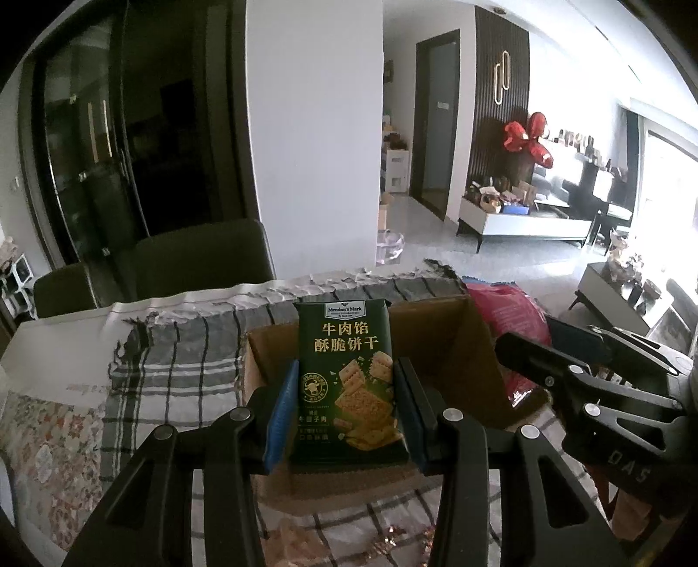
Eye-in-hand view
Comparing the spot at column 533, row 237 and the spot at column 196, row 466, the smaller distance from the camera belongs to the spot at column 196, row 466.
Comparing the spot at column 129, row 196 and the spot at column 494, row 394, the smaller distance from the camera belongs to the spot at column 494, row 394.
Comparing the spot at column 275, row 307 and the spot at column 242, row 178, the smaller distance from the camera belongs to the spot at column 275, row 307.
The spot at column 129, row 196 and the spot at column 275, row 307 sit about one thousand two hundred seventy-nine millimetres from each other.
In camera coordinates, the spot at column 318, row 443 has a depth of one hundred one millimetres.
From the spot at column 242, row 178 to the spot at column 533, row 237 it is two thousand five hundred thirty-four millimetres.
